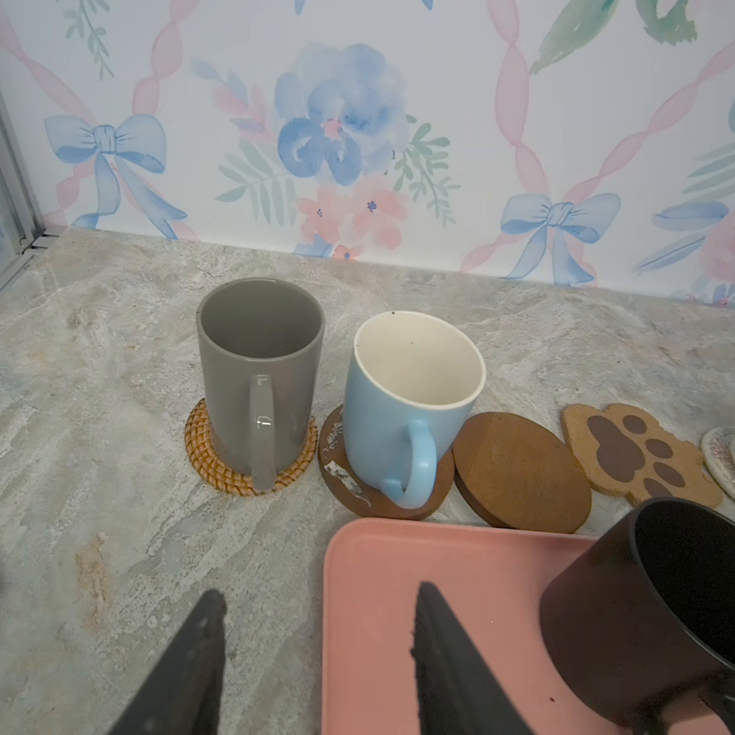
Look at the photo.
(1) Is the pointing axis of your fingers within 5 cm of the pale blue cup at (416, 375)? True or false?
Solution: False
(2) After going 51 cm forward, am I still short of the pale blue cup at (416, 375)? True or false?
Solution: False
(3) Give the along-axis distance from the fingertip plane to the brown round coaster at (361, 498). Report lengths in cm. Tell me briefly.
Solution: About 17.4 cm.
